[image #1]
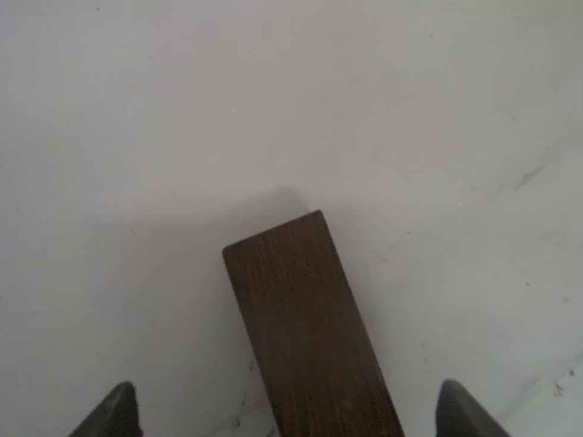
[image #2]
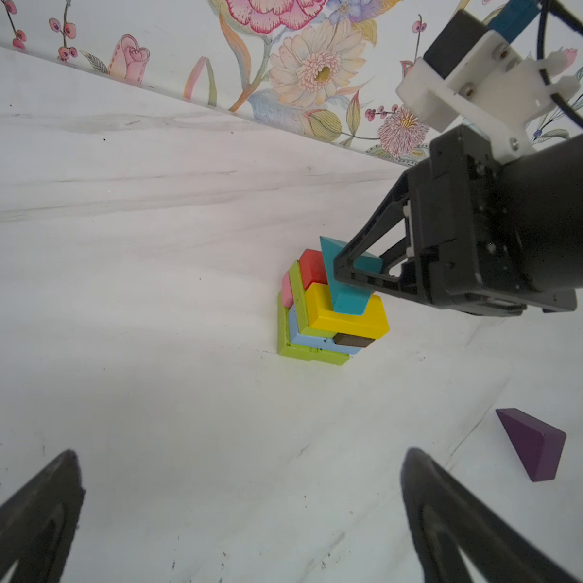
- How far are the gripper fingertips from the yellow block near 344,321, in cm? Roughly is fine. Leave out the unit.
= 17
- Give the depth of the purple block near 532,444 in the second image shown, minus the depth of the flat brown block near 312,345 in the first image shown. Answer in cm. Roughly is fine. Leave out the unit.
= 18
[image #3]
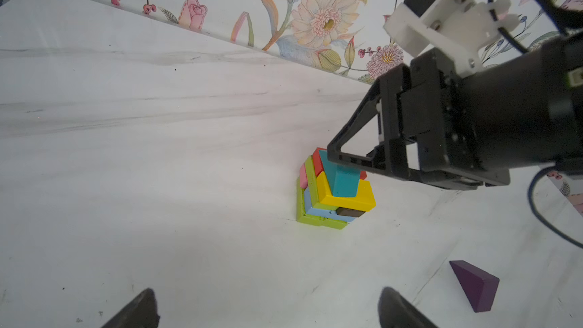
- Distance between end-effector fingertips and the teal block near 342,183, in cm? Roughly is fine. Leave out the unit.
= 16
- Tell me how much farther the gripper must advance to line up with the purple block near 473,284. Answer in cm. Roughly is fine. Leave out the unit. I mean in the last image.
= 13
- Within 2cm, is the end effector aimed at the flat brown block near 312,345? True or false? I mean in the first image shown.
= True
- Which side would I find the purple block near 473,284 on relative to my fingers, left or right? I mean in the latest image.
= right
